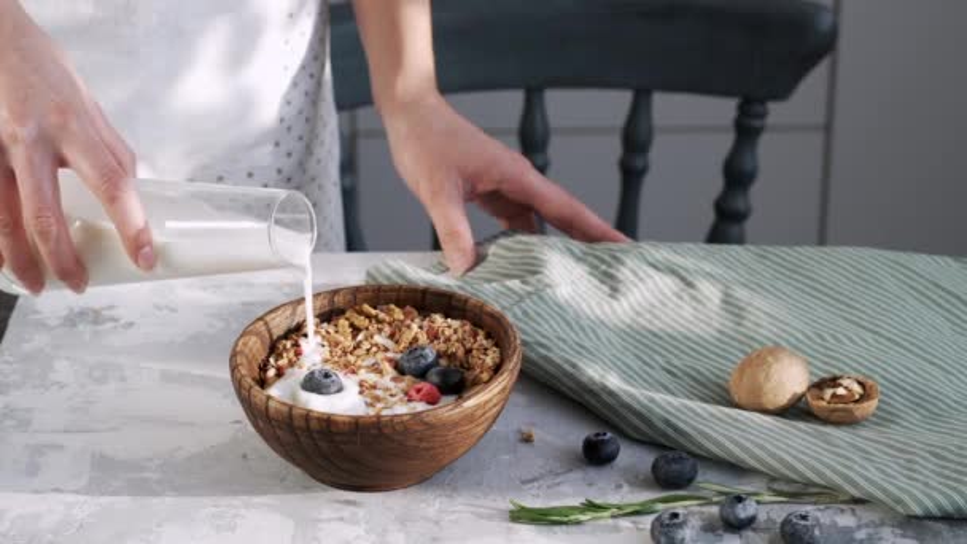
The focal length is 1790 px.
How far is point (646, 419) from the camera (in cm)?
93.1
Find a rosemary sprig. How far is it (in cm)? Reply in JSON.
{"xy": [660, 503], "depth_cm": 88.0}
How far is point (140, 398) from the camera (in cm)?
97.9
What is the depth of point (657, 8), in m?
1.277
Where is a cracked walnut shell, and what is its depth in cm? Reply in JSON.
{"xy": [843, 398], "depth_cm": 93.8}
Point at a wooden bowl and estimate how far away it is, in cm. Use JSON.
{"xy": [372, 435], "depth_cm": 83.4}
